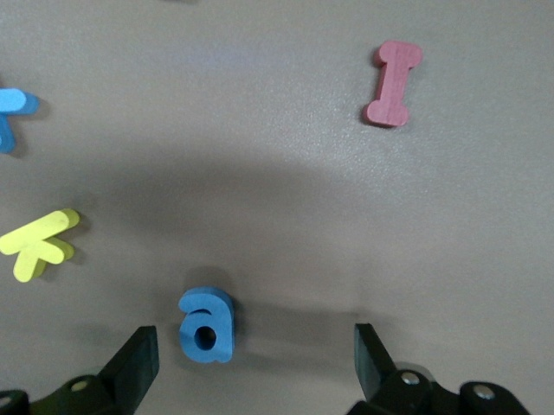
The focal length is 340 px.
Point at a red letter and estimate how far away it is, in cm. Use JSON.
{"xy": [394, 83], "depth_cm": 13.2}
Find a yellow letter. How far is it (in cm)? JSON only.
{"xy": [38, 245], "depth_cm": 14.1}
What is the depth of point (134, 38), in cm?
13.6
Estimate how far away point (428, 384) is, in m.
0.102
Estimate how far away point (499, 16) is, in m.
0.135
